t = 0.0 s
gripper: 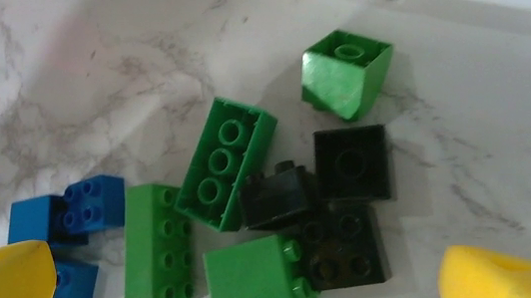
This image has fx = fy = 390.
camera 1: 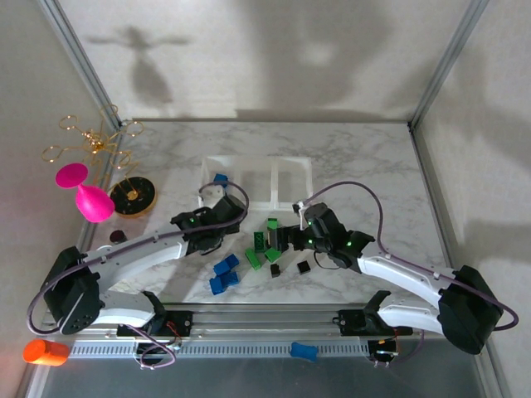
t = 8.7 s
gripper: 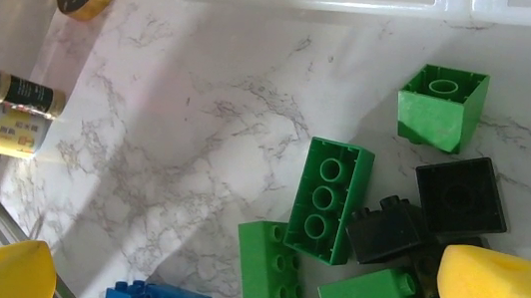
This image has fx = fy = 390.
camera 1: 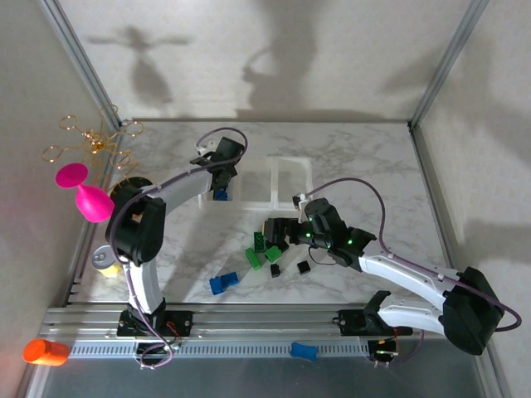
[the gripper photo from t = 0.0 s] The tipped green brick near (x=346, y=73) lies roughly 0.11 m from the fingertips.
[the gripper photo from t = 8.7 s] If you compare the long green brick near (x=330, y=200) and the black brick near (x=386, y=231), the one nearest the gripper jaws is the black brick.
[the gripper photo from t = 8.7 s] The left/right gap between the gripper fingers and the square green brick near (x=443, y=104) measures 0.09 m to the right.
